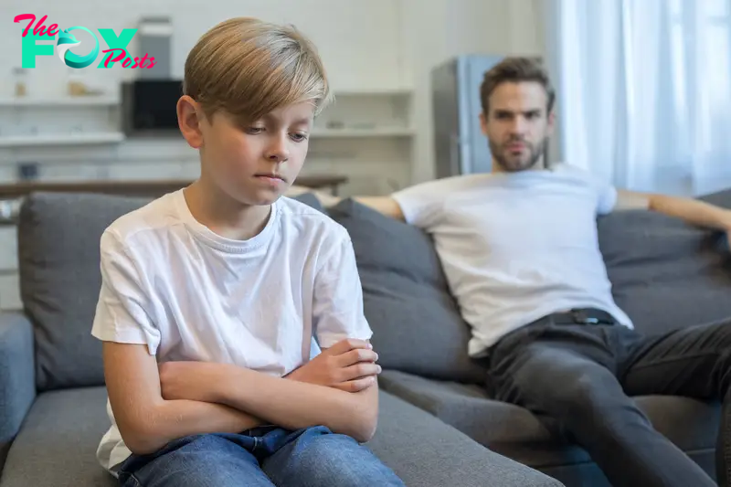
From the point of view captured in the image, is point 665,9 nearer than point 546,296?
No

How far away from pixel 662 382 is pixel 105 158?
4.65m

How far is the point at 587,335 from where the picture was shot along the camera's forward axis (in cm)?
190

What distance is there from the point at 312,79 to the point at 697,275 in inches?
60.6

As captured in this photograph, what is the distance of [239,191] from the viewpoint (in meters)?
1.14

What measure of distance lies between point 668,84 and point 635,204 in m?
1.03

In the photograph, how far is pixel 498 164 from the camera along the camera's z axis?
2340mm

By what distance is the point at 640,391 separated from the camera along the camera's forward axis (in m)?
1.89

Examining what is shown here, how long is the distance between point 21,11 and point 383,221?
4.36 metres

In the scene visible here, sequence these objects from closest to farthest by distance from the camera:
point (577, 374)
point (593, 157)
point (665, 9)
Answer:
point (577, 374), point (665, 9), point (593, 157)

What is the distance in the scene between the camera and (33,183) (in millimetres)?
4996

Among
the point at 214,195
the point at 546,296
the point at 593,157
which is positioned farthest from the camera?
the point at 593,157

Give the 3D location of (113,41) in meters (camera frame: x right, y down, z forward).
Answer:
(-1.75, -1.41, 5.78)

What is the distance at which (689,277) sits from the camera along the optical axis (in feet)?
7.49

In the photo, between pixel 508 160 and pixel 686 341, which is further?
pixel 508 160

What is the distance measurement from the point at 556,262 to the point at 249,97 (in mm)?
1201

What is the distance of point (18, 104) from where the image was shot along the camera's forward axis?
5.48m

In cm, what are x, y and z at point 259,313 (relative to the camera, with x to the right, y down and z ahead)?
(-16, 10, 123)

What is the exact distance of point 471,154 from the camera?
438cm

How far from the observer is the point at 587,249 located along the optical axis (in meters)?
2.18

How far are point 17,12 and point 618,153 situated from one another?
162 inches

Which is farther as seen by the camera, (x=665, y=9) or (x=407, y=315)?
(x=665, y=9)

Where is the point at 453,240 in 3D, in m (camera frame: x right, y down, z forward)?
(0.23, -0.01, 2.20)
